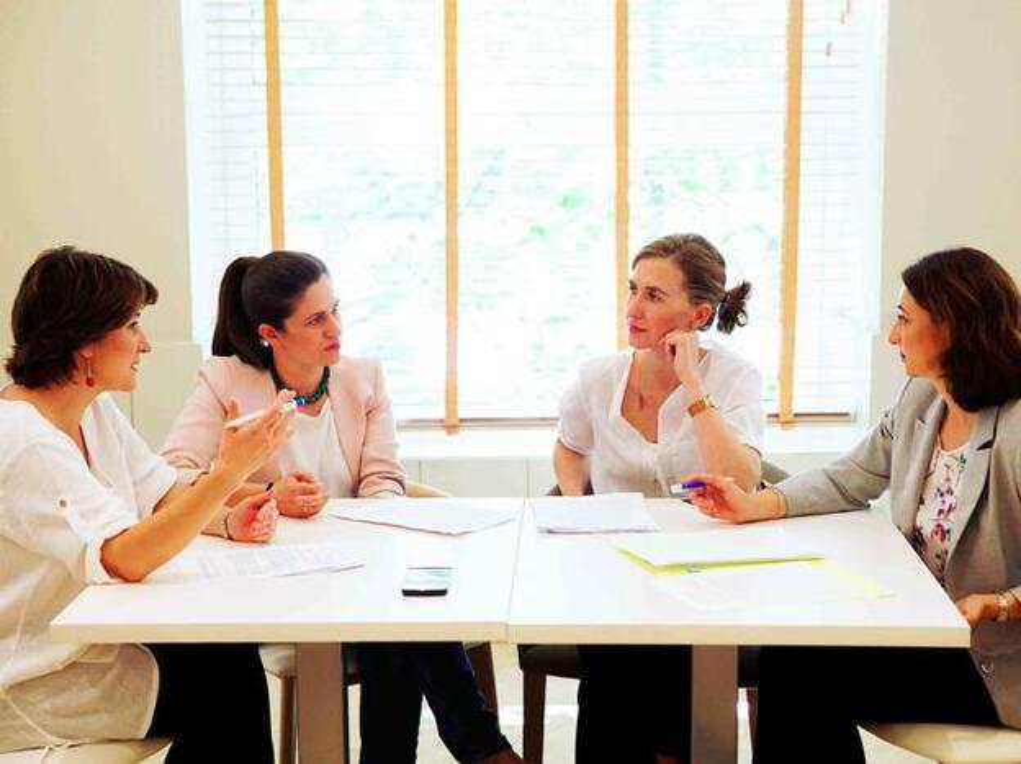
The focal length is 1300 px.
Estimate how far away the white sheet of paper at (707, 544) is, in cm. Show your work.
Endpoints: (621, 553), (802, 542)
True size ≈ 30.4 cm
Size in pixels = √((802 - 621)² + (553 - 542)²) = 181 px
Distance from the camera = focal length × true size / size in pixels = 1300 × 30.4 / 181 = 218.3 cm
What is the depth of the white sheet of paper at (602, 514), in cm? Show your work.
Endpoints: (533, 514), (651, 514)
True size ≈ 22.2 cm
Size in pixels = 651 - 533 = 118 px
Distance from the camera = focal length × true size / size in pixels = 1300 × 22.2 / 118 = 244.6 cm
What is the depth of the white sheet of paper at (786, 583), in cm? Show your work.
Endpoints: (661, 591), (870, 579)
True size ≈ 31.4 cm
Size in pixels = √((870 - 661)² + (591 - 579)²) = 209 px
Distance from the camera = focal length × true size / size in pixels = 1300 × 31.4 / 209 = 195.3 cm
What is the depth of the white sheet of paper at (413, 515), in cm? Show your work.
Endpoints: (332, 514), (515, 518)
True size ≈ 34.7 cm
Size in pixels = √((515 - 332)² + (518 - 514)²) = 183 px
Distance from the camera = focal length × true size / size in pixels = 1300 × 34.7 / 183 = 246.5 cm
